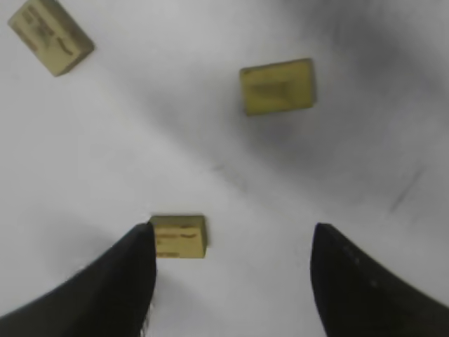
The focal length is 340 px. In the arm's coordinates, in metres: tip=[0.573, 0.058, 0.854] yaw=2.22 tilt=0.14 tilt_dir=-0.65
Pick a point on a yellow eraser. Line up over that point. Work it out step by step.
Yellow eraser: at (44, 26)
Spot straight below the gripper: (248, 167)
Error right in the picture ~ -0.095 m
Error up in the picture ~ 0.071 m
Picture right, in the arm's axes = (cos(yaw), sin(yaw)) = (cos(2.22), sin(2.22)) = (-0.605, 0.797)
Picture up, in the arm's axes = (-sin(yaw), cos(yaw)) = (-0.797, -0.605)
Move = error right * picture right + error up * picture up = -0.095 * (-0.605, 0.797) + 0.071 * (-0.797, -0.605) = (0.001, -0.119) m
New position = tip + move = (0.573, 0.058) + (0.001, -0.119) = (0.574, -0.061) m
Length of the move = sqrt(0.001**2 + (-0.119)**2) = 0.119 m
Lined up before the move (within 0.02 m)? 0.119 >= 0.02, so no
